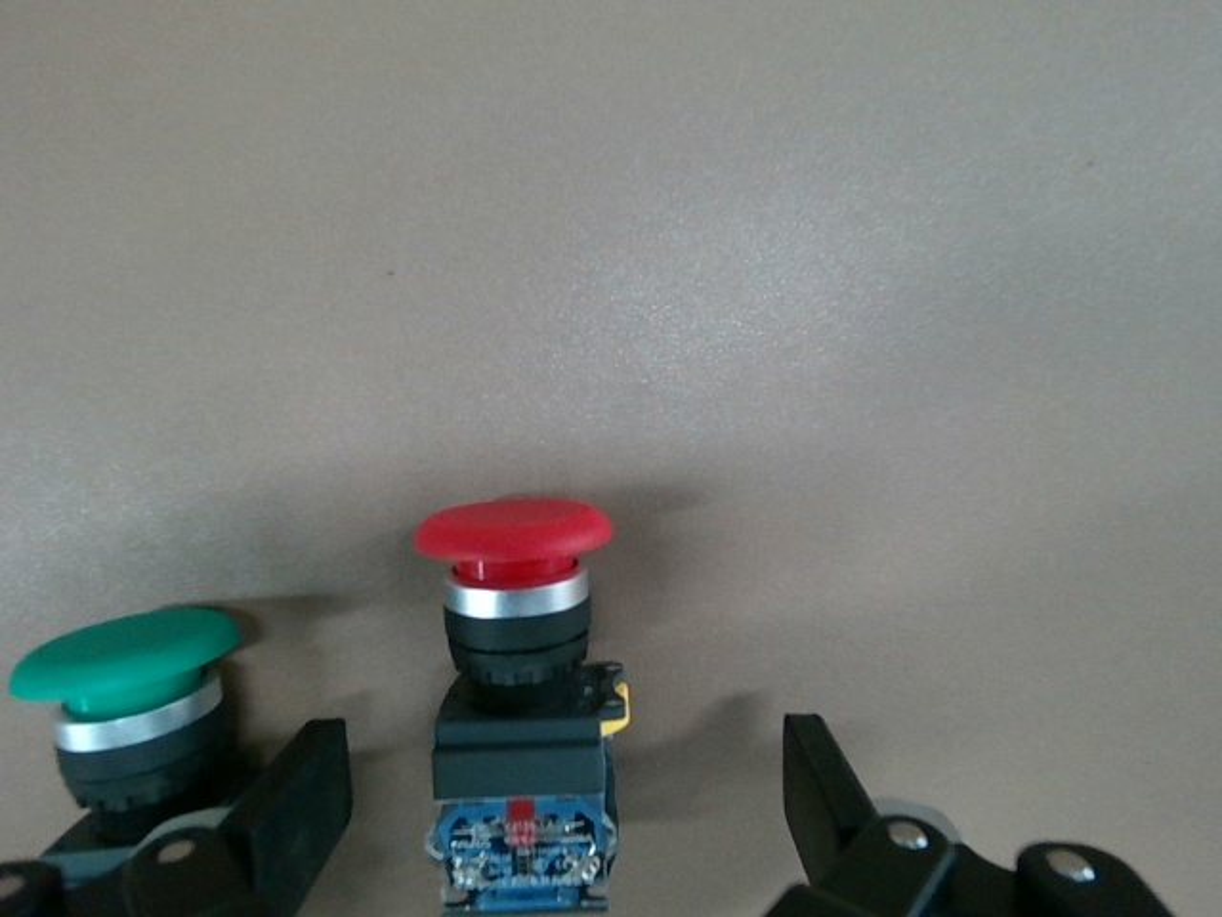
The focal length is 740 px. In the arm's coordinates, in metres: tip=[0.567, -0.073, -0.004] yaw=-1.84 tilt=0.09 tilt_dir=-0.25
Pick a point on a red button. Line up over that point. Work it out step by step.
Red button: at (512, 574)
Where the gripper would land: (566, 730)
Gap right in the picture ≈ -0.009 m
Gap up in the picture ≈ 0.039 m
Picture right, in the arm's axes = (cos(yaw), sin(yaw)) = (cos(-1.84), sin(-1.84)) = (-0.266, -0.964)
Picture up, in the arm's axes = (-sin(yaw), cos(yaw)) = (0.964, -0.266)
Move = gap right × picture right + gap up × picture up = -0.009 × (-0.266, -0.964) + 0.039 × (0.964, -0.266) = (0.040, -0.002) m
Target = tip + move = (0.567, -0.073) + (0.040, -0.002) = (0.607, -0.075) m
Length of the move = √(0.040² + (-0.002)²) = 0.040 m
Lined up already (within 0.02 m)? 0.040 ≥ 0.02, so no
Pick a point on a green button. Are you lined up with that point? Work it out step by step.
Green button: at (126, 669)
Where the gripper would land: (566, 730)
Gap right in the picture ≈ -0.084 m
Gap up in the picture ≈ 0.022 m
Picture right, in the arm's axes = (cos(yaw), sin(yaw)) = (cos(-1.84), sin(-1.84)) = (-0.266, -0.964)
Picture up, in the arm's axes = (-sin(yaw), cos(yaw)) = (0.964, -0.266)
Move = gap right × picture right + gap up × picture up = -0.084 × (-0.266, -0.964) + 0.022 × (0.964, -0.266) = (0.044, 0.075) m
Target = tip + move = (0.567, -0.073) + (0.044, 0.075) = (0.611, 0.002) m
Length of the move = √(0.044² + 0.075²) = 0.087 m
Lined up (within 0.02 m)? 0.087 ≥ 0.02, so no
